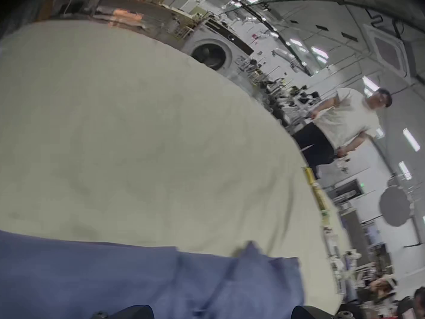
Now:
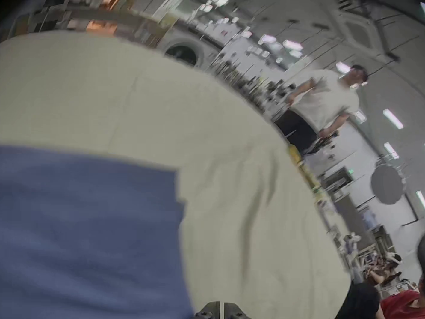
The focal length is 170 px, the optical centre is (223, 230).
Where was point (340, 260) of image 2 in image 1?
[334, 284]
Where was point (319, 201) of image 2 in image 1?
[325, 227]
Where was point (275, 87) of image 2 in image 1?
[298, 93]
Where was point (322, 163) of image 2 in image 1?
[334, 174]
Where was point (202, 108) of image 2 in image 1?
[235, 143]
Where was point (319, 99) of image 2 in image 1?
[341, 118]
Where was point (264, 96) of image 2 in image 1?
[285, 100]
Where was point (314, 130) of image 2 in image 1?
[332, 146]
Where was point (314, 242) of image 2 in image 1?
[313, 272]
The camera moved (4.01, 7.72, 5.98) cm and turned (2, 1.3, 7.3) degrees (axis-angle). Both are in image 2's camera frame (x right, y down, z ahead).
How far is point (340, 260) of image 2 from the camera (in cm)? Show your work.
Match in image 1: (334, 284)
Lens distortion: too large to triangulate
Depth by eye ~ 55.2 cm
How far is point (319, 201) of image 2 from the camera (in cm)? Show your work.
Match in image 1: (325, 227)
Lens distortion: too large to triangulate
Depth by eye ~ 61.9 cm
